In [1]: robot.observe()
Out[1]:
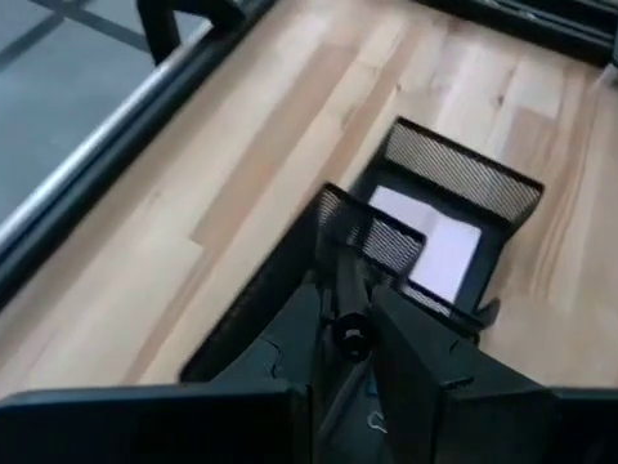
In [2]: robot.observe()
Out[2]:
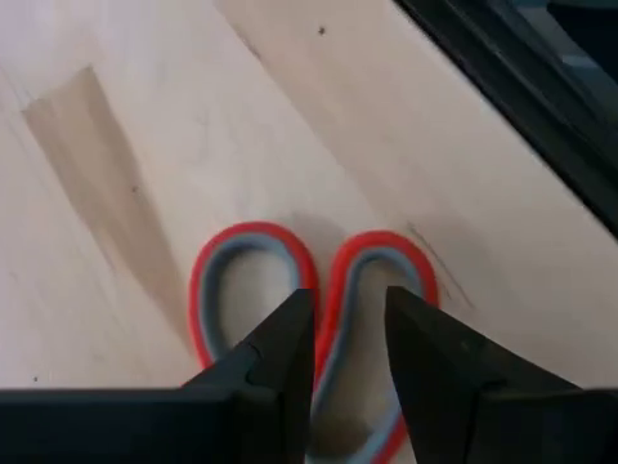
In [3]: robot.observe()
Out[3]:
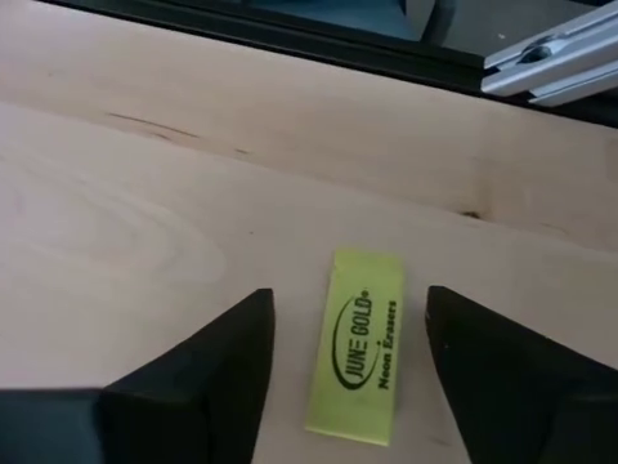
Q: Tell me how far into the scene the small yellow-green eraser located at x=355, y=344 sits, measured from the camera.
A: 4.7 inches
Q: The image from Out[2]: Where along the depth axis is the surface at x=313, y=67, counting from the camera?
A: 5.9 inches
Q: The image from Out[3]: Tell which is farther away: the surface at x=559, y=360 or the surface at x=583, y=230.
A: the surface at x=583, y=230
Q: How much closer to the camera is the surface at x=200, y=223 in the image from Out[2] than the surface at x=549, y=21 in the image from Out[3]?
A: 1.7 inches
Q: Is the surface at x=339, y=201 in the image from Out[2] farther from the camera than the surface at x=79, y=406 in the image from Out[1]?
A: yes
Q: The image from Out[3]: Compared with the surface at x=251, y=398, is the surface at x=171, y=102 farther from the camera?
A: yes
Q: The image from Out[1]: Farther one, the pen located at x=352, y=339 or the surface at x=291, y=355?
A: the pen located at x=352, y=339
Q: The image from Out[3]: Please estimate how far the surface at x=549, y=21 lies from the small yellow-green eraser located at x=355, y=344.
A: 6.8 inches
